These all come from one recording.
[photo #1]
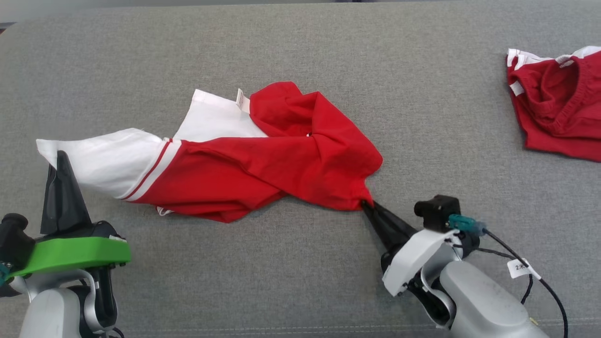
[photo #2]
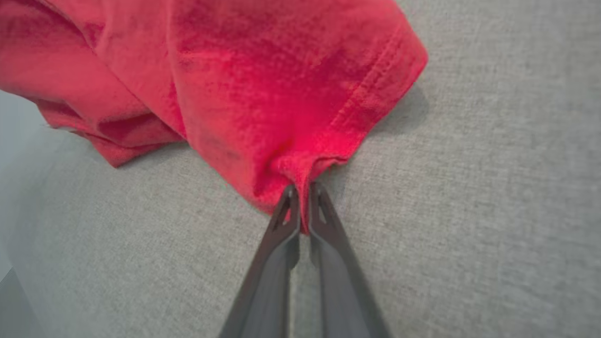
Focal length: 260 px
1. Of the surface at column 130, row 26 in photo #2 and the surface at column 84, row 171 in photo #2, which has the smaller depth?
The surface at column 130, row 26 in photo #2
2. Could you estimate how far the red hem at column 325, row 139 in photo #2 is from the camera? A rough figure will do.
12 cm
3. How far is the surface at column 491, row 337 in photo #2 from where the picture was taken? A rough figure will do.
7 cm
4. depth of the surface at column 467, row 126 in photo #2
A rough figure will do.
10 cm
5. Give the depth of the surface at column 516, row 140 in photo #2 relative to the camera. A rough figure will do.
9 cm
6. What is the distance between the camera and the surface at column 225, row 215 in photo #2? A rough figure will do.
13 cm
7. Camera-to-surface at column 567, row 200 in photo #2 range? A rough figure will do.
8 cm
